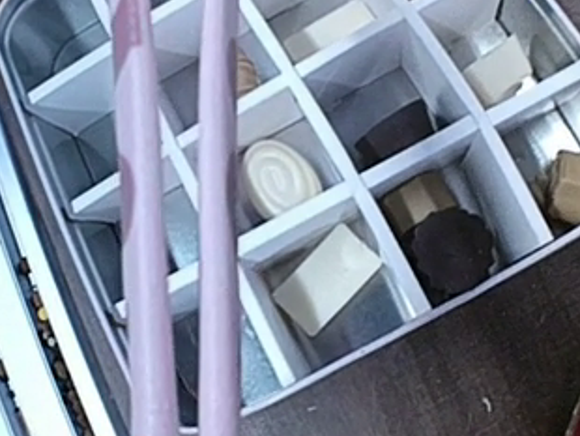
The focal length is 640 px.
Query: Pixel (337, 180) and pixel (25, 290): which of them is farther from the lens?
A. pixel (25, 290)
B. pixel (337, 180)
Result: A. pixel (25, 290)
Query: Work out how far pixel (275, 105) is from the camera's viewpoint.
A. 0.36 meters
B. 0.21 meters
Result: B. 0.21 meters
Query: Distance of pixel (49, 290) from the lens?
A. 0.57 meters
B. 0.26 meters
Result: B. 0.26 meters
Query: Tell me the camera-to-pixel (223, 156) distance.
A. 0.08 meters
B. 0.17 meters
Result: A. 0.08 meters
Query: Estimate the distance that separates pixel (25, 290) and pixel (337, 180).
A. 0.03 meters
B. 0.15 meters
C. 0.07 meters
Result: B. 0.15 meters
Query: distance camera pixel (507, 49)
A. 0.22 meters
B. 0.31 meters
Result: A. 0.22 meters
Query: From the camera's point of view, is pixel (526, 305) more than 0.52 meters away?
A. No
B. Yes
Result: A. No
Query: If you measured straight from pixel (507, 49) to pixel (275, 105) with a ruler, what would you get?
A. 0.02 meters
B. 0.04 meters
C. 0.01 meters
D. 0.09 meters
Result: D. 0.09 meters
